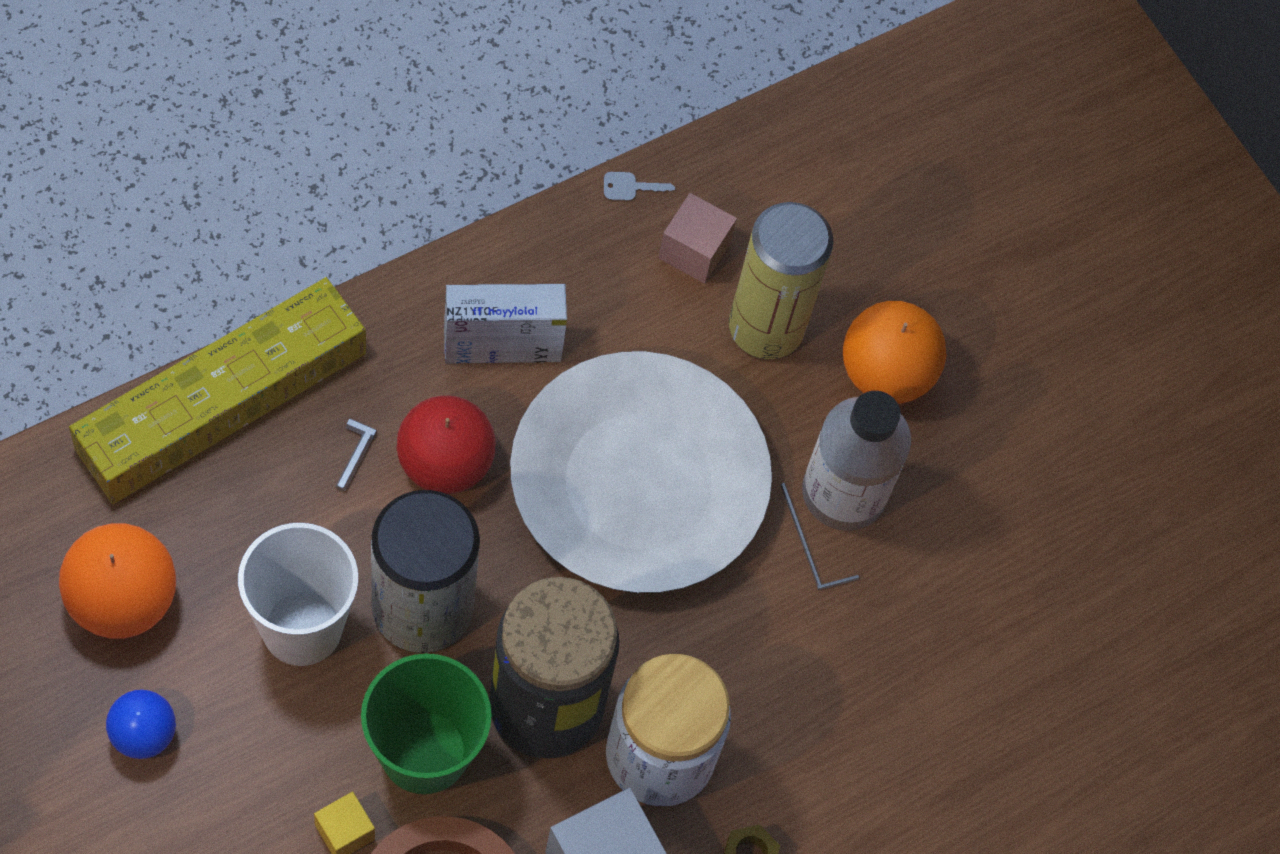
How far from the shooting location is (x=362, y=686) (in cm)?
171.5

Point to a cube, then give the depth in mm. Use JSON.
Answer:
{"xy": [344, 825], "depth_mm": 1649}

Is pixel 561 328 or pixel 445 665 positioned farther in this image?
pixel 561 328

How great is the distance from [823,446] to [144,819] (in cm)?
48.7

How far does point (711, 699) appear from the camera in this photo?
1.62 m

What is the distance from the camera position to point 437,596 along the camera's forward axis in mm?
1632

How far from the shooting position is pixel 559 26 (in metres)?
2.71

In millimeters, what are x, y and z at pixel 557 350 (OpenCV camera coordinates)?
(-55, -51, 1804)

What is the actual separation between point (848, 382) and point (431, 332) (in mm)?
287

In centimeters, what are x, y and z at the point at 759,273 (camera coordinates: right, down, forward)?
(7.7, -9.9, 173.5)

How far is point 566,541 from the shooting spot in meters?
1.75

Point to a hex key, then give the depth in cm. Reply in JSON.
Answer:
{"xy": [806, 548], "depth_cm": 177.9}

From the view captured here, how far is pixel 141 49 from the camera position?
2.65m

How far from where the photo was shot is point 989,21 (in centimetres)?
196.6

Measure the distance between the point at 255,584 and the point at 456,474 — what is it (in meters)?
0.15

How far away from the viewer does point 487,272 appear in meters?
1.84

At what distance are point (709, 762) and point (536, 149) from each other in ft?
3.69

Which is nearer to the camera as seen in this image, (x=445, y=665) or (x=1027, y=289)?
(x=445, y=665)
